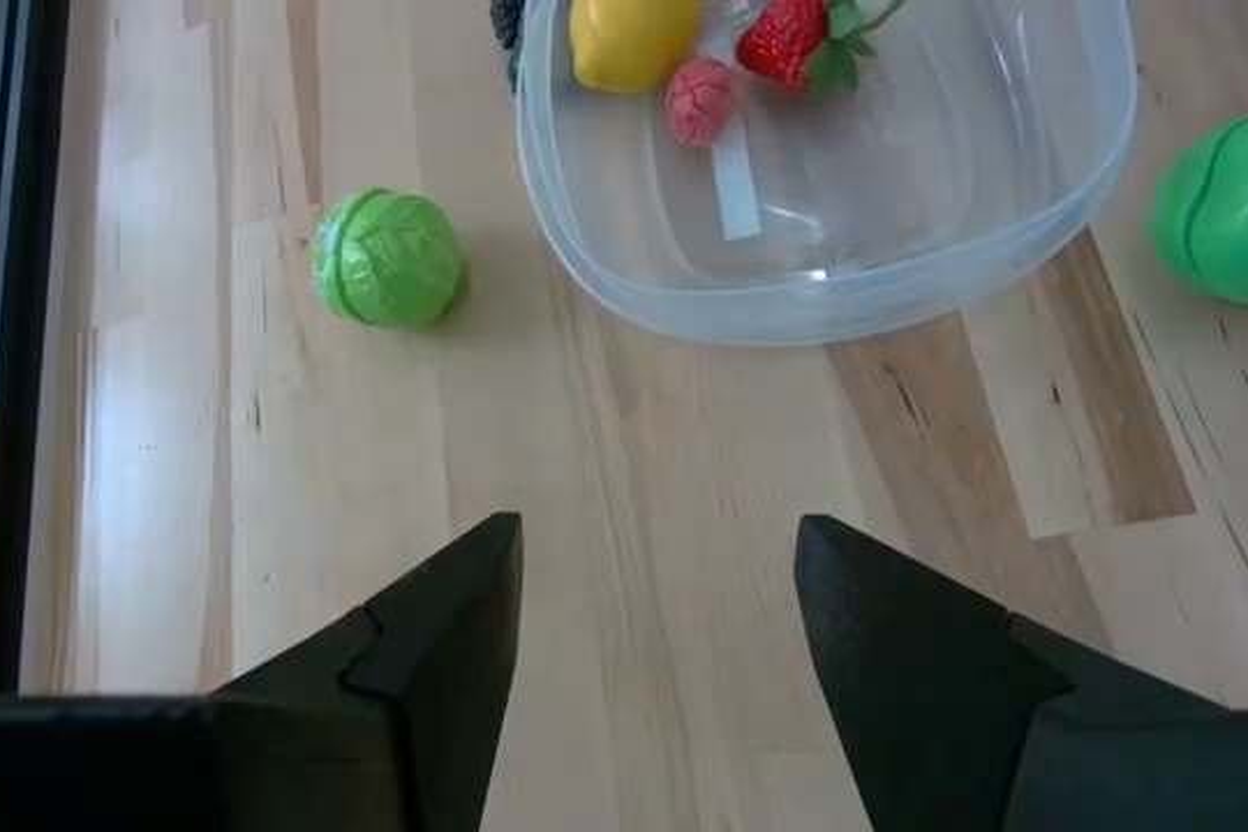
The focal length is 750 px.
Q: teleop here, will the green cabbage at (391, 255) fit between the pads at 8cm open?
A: Yes
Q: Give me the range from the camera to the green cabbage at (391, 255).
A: Roughly 25.0cm
